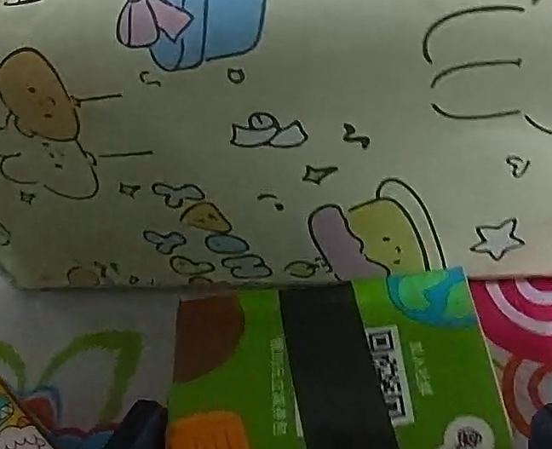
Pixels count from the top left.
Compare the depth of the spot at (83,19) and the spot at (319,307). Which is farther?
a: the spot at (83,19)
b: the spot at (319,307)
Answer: b
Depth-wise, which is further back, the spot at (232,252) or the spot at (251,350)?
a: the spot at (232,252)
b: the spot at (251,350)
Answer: a
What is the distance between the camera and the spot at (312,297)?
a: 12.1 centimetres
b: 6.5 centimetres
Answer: a
